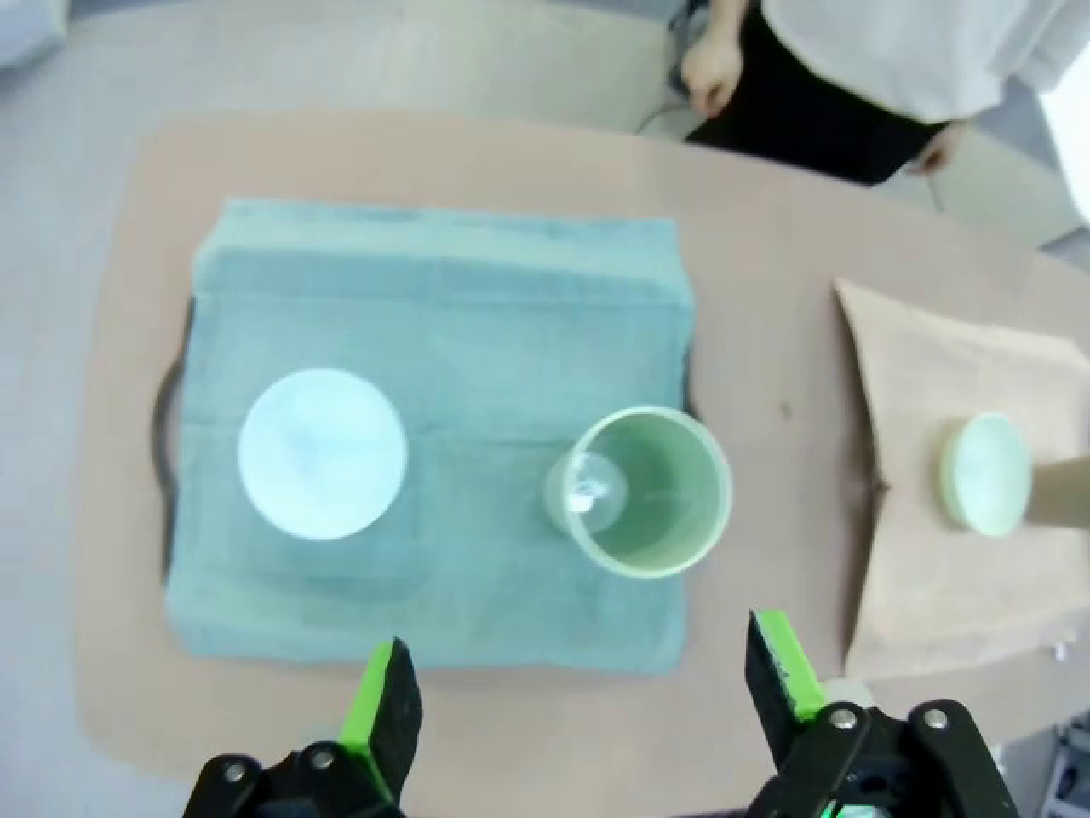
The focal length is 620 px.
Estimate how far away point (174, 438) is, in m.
0.415
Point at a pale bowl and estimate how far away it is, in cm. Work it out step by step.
Position in the image: (321, 454)
Endpoints: (322, 368), (322, 539)
Size in the image = 539 - 368 = 171 px
Physical size ~ 12.4 cm
Depth = focal length * physical size / size in the image = 620 * 12.4 / 171 = 45.0 cm
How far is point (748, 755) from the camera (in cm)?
50.2
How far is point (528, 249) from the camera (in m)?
0.498
